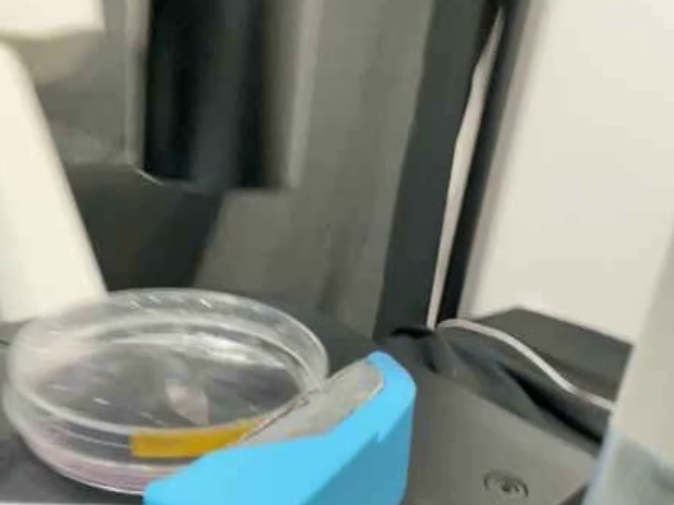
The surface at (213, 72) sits 15.8 centimetres from the camera.
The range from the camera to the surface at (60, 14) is 33.1 centimetres.
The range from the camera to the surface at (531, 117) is 81.1 centimetres.
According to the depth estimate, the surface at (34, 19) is 32.0 centimetres from the camera.
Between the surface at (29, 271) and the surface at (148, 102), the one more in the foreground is the surface at (148, 102).
